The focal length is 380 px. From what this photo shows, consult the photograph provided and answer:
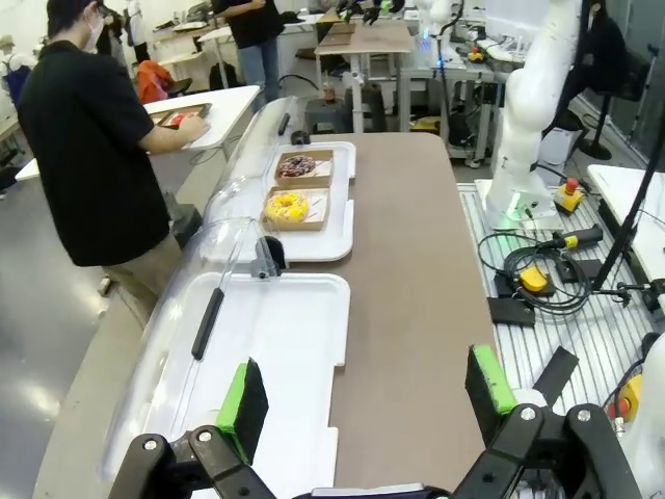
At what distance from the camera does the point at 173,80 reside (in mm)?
3302

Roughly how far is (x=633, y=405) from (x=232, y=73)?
4039mm

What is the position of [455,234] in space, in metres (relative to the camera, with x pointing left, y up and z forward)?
(-0.258, 0.041, 0.753)

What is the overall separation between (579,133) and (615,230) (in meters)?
1.518

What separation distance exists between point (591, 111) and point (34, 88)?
4.439 meters

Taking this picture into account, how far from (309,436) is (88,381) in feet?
5.248

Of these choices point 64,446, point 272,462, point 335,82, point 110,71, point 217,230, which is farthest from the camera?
point 335,82

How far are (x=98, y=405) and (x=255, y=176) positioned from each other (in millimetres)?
1466

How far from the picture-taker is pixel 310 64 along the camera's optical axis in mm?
4223

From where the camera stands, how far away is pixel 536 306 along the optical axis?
747 millimetres

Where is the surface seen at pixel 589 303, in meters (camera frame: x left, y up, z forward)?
(-0.623, -0.118, 0.754)

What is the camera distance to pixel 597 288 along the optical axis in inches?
26.39

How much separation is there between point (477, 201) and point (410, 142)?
269mm

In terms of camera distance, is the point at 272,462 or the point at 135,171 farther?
the point at 135,171

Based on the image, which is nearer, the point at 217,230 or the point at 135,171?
the point at 217,230

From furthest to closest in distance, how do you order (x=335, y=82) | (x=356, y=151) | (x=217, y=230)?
(x=335, y=82) → (x=356, y=151) → (x=217, y=230)

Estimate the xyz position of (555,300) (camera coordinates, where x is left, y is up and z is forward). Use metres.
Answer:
(-0.529, -0.111, 0.776)

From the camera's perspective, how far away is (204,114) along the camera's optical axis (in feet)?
4.445

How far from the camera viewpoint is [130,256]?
945mm

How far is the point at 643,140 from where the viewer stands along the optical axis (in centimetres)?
245.8

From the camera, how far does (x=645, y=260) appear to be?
0.731 meters

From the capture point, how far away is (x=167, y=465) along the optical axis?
0.086m

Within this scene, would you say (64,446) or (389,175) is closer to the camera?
(389,175)
